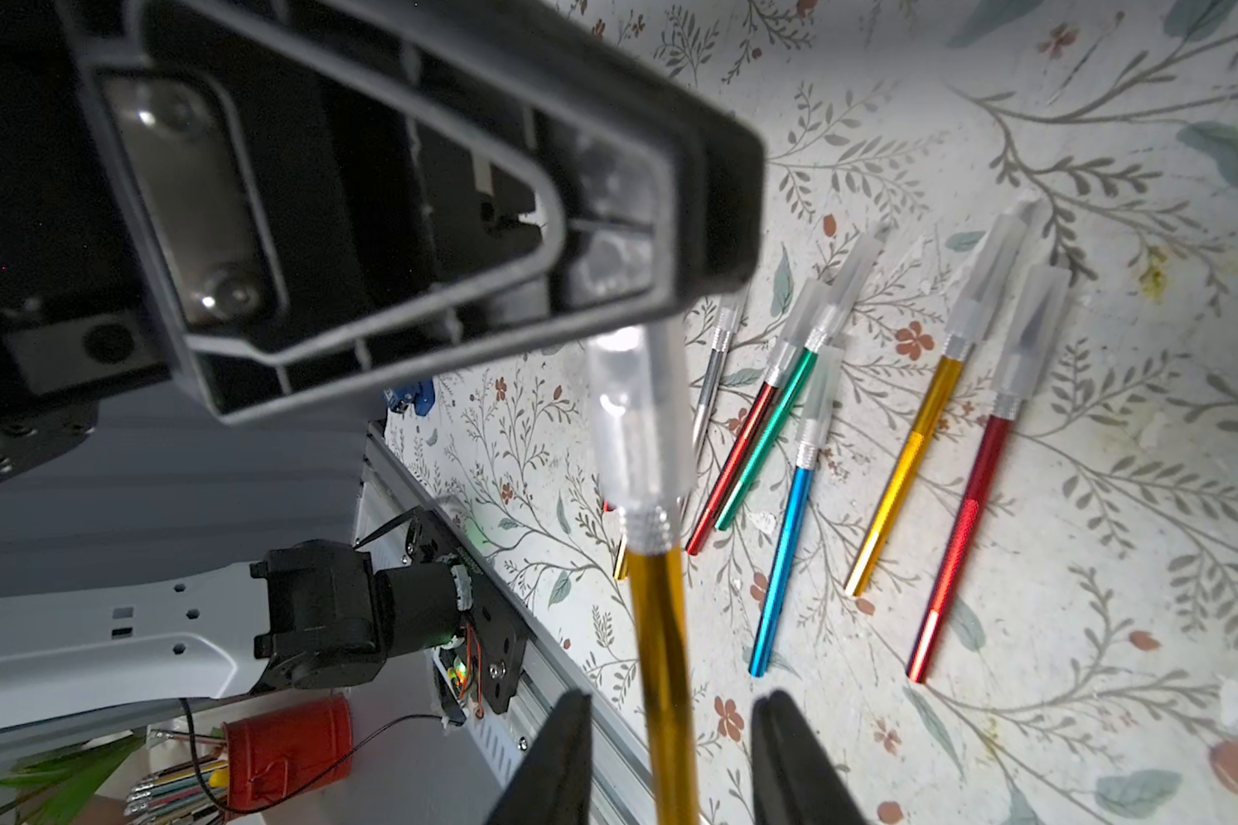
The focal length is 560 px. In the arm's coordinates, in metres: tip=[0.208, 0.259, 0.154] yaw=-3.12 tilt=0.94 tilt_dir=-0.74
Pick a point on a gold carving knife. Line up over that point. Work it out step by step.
Gold carving knife: pixel (663, 648)
Spot straight below the gripper: (683, 722)
Gap right in the picture ≈ 0.008 m (as if seen from straight overhead; perspective puts the point's pixel left of the landing spot)
Gap up in the picture ≈ 0.015 m
Picture right, in the arm's axes = (cos(yaw), sin(yaw)) = (cos(-3.12), sin(-3.12)) = (-1.000, -0.022)
Picture up, in the arm's axes = (-sin(yaw), cos(yaw)) = (0.022, -1.000)
Move = gap right × picture right + gap up × picture up = 0.008 × (-1.000, -0.022) + 0.015 × (0.022, -1.000) = (-0.008, -0.015) m
New position = tip + move = (0.208, 0.259) + (-0.008, -0.015) = (0.200, 0.244) m
Distance to move = √((-0.008)² + (-0.015)²) = 0.017 m
Already lined up (within 0.02 m)? 0.017 < 0.02, so yes
